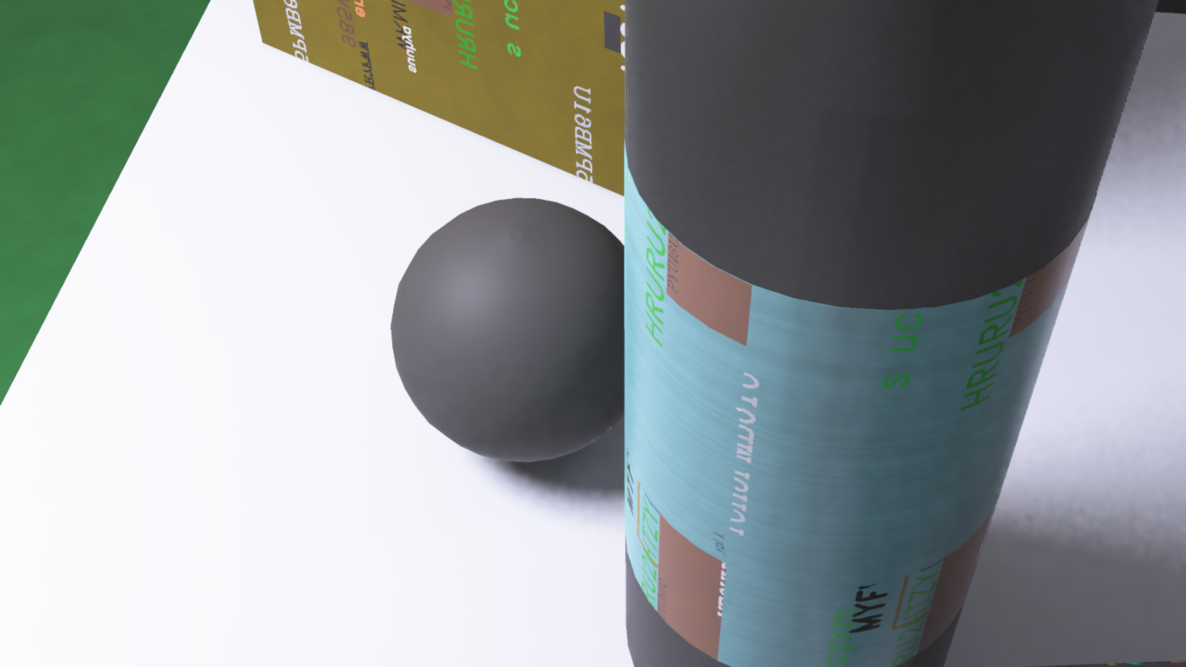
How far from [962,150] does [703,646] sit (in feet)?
0.461

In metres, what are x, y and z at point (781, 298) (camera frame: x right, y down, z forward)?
(0.028, -0.005, 0.213)

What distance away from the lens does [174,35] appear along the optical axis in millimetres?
1639

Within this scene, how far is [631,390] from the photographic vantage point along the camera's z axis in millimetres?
269

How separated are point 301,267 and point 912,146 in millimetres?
276

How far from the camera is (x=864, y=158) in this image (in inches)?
7.45

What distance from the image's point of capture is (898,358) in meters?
0.218

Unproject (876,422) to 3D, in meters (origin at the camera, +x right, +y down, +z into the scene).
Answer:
(0.045, 0.014, 0.229)

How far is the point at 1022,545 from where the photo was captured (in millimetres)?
360

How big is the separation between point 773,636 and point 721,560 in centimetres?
2.3

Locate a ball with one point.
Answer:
[515, 329]

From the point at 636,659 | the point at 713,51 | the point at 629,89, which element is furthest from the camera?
the point at 636,659

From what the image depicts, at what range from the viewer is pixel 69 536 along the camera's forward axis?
367mm

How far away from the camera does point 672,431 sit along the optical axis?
0.254m

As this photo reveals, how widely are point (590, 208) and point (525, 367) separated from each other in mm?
122

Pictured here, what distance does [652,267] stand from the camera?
232 mm

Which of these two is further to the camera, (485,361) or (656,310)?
(485,361)

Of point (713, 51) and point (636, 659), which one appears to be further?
point (636, 659)
